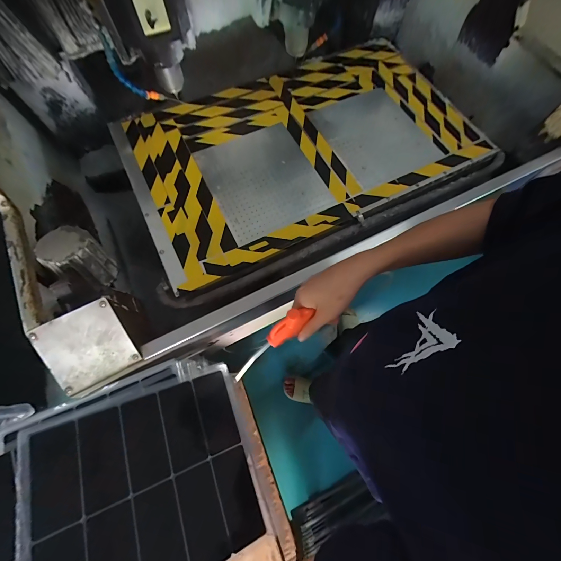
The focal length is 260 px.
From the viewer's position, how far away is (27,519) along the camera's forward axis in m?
0.358

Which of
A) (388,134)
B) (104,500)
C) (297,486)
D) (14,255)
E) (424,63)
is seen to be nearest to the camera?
(104,500)

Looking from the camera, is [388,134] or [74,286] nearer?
[74,286]

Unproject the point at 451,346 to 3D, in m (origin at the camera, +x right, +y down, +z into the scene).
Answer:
(0.165, 0.063, 0.251)

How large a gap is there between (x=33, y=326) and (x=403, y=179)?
2.904ft

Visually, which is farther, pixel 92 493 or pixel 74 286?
pixel 74 286

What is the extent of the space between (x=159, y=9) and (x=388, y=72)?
753 millimetres

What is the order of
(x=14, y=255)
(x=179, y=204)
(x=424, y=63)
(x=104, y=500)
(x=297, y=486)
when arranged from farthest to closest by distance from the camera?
(x=297, y=486)
(x=424, y=63)
(x=179, y=204)
(x=14, y=255)
(x=104, y=500)

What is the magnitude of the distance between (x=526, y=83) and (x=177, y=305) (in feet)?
3.968

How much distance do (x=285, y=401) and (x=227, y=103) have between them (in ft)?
4.214

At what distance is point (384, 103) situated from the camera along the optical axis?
2.813 feet

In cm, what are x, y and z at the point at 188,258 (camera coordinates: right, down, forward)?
(-22.2, -5.4, 63.1)

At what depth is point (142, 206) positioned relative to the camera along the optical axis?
0.683 m

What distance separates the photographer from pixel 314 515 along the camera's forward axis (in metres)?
1.006

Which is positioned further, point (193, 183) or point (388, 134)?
point (388, 134)

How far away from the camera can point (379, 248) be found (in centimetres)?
37.9

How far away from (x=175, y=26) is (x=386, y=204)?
2.054 ft

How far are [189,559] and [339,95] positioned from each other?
1156 mm

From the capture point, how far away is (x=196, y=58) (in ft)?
2.793

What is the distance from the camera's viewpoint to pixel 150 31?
0.531 metres

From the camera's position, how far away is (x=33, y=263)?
1.626 ft

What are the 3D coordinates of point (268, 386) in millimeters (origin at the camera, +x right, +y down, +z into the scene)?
(-61, 537, 1324)

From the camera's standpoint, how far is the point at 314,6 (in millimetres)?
700
